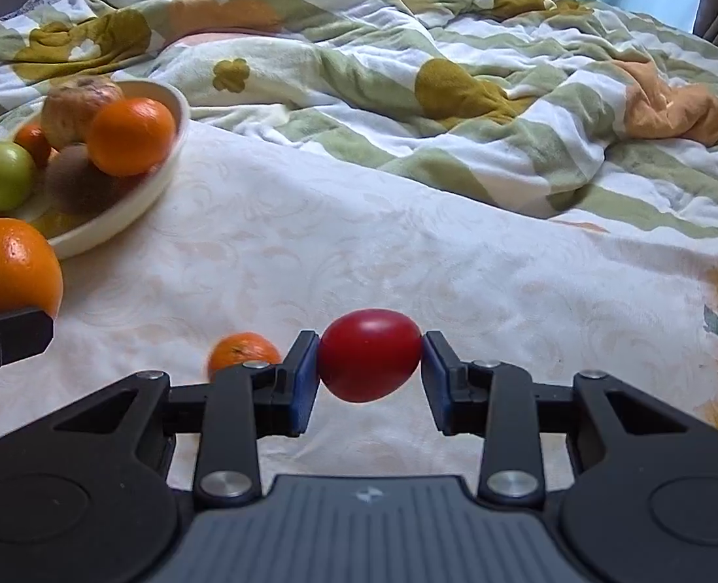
Now determine: the surface at (566, 82) or the surface at (445, 216), which is farther from the camera? Answer: surface at (566, 82)
Tell me how much more distant the surface at (641, 120) is than the surface at (125, 517). (in mm) Answer: 542
closer one? the surface at (435, 170) / the surface at (537, 359) Answer: surface at (537, 359)
Estimate how far the surface at (445, 216) lies from the surface at (566, 82) in the physical scene. (in mm) Answer: 467
If you stretched a string from the surface at (435, 170) straight to the surface at (125, 517), how long would it be, in mm? Answer: 471
How far is the surface at (537, 359) to the surface at (635, 570), in mm? Answer: 199
